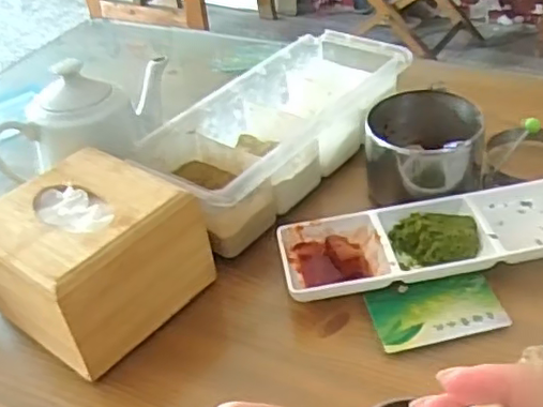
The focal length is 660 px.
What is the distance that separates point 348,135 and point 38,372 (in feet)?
1.000

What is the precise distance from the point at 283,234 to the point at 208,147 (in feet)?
0.349

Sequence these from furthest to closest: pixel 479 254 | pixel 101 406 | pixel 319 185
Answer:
pixel 319 185, pixel 479 254, pixel 101 406

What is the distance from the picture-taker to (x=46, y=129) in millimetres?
516

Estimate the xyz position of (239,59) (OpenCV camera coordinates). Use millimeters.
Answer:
(-38, -171, 790)

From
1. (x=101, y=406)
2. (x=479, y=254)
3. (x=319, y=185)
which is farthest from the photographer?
(x=319, y=185)

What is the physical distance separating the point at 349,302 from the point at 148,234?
0.483ft

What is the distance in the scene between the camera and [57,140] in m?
0.512

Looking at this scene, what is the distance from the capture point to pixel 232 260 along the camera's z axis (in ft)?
1.665

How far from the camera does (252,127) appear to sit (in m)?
0.595

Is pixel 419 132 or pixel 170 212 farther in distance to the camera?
pixel 419 132

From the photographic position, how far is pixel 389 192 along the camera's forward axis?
0.528m

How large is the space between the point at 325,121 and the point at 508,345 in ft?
0.724

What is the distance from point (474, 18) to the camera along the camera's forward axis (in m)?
2.510

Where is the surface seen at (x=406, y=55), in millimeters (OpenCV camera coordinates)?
(122, -134, 596)

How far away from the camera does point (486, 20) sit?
2491mm

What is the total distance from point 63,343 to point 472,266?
0.272 meters

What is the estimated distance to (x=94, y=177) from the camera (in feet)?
1.523

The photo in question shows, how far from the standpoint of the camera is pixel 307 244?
49.4cm

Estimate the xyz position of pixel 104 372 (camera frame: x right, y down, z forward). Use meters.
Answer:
(-0.108, 0.109, 0.431)

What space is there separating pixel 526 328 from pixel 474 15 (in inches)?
90.75

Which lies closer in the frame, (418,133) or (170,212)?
(170,212)

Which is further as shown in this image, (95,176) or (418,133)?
(418,133)
